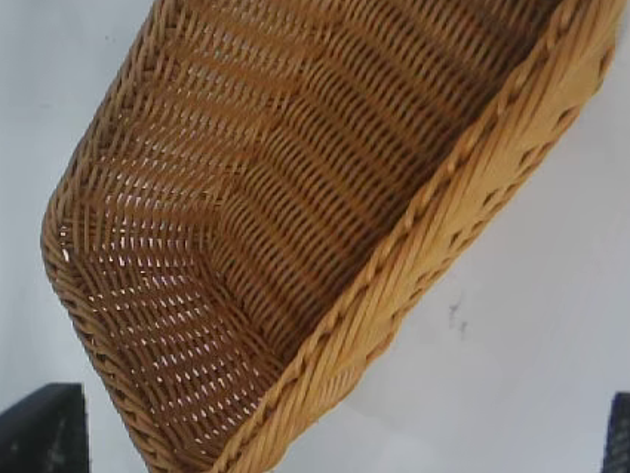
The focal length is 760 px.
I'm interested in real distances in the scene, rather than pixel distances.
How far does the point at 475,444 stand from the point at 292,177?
0.17m

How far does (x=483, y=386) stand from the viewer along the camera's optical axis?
0.33 metres

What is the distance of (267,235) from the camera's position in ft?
1.35

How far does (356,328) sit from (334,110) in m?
0.15

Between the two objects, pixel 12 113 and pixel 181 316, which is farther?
pixel 12 113

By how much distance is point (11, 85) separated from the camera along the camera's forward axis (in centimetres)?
61.2

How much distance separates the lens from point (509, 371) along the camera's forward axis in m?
0.32

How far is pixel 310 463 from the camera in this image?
38.6 centimetres

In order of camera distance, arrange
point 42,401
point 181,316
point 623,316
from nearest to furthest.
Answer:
point 42,401
point 623,316
point 181,316

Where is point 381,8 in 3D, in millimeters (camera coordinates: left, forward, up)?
(-33, 372, 111)

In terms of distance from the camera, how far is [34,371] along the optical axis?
0.56 m

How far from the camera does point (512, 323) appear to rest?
0.32 meters

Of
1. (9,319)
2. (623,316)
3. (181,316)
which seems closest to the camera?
(623,316)

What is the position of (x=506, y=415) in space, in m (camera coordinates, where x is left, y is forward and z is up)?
(-0.080, 0.317, -0.076)

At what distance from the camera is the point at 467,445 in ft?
1.07

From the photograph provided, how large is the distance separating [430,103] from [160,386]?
0.602 feet

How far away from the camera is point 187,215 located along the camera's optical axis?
43.0 cm

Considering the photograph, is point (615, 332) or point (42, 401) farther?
point (615, 332)

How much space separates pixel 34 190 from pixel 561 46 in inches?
17.60

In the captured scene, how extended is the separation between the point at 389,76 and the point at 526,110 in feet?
0.44

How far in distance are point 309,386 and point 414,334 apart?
8.2 cm

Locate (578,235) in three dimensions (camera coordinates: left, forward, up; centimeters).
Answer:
(-10.6, 30.3, 0.1)
